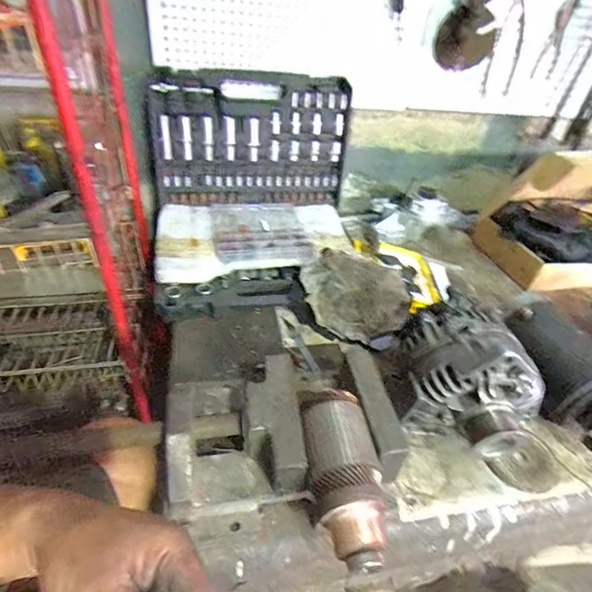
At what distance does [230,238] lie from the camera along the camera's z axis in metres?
0.733

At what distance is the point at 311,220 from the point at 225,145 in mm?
226

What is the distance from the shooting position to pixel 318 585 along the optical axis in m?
0.477

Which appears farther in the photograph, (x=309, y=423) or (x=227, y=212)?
(x=227, y=212)

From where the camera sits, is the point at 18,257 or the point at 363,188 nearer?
the point at 18,257

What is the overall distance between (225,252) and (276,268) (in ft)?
0.304

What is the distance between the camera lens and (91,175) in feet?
2.169

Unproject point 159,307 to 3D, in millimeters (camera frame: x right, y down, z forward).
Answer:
(-213, 19, 639)

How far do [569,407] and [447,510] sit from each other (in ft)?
0.699

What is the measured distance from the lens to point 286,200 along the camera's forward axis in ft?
2.906

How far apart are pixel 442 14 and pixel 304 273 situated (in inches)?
21.15

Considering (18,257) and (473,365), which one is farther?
(18,257)

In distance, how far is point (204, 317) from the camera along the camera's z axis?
651mm

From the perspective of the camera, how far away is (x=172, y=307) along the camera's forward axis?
637 millimetres

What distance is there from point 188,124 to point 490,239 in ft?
2.137

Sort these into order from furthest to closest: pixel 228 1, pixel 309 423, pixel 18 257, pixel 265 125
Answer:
pixel 265 125
pixel 228 1
pixel 18 257
pixel 309 423

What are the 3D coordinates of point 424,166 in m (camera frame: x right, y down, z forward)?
(0.322, -0.325, 1.026)

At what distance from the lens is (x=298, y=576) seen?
452 millimetres

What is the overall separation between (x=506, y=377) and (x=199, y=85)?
672 mm

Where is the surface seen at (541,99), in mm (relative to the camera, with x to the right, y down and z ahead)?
(537, -429, 894)

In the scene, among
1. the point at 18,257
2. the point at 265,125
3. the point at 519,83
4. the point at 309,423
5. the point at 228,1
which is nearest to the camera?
the point at 309,423

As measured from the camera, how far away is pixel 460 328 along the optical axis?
1.613 ft

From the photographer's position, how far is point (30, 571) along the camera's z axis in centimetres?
30.3
